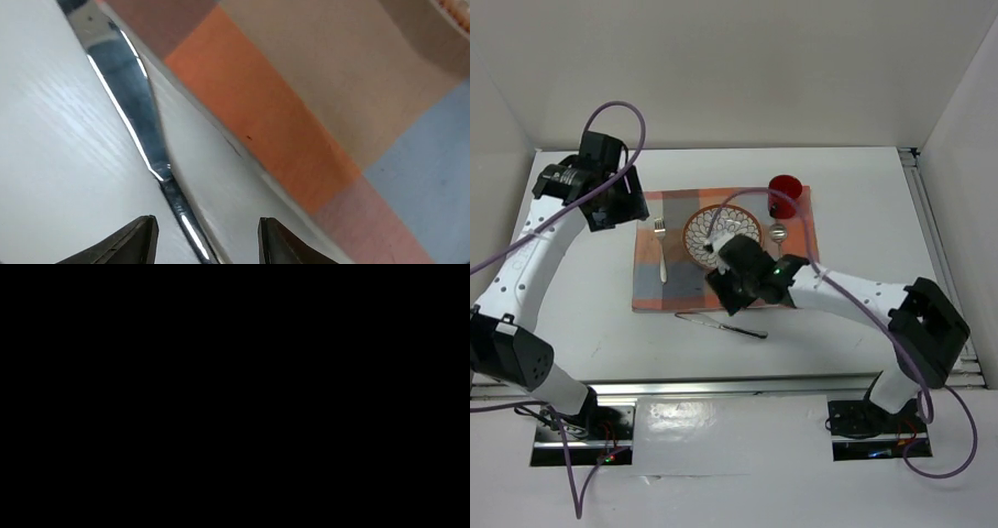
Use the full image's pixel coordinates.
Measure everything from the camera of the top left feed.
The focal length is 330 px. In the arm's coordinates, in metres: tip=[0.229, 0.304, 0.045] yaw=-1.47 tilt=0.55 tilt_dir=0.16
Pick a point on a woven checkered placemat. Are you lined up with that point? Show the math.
Woven checkered placemat: pixel (305, 92)
Spot straight below the gripper: (211, 196)
Offset right in the image ≈ 0.044 m
Offset up in the image ≈ 0.057 m
Image right, in the arm's axes = (cos(yaw), sin(yaw)) = (cos(-1.47), sin(-1.47)) = (0.101, -0.995)
Image up, in the arm's axes = (-sin(yaw), cos(yaw)) = (0.995, 0.101)
Move = offset right · image right + offset up · image up = 0.044 · (0.101, -0.995) + 0.057 · (0.995, 0.101) = (0.061, -0.038) m
Target = tip + move = (0.229, 0.304) + (0.061, -0.038) = (0.290, 0.266) m
Distance to move = √(0.061² + (-0.038)²) = 0.072 m
Lined up (within 0.02 m)? 0.072 ≥ 0.02, so no
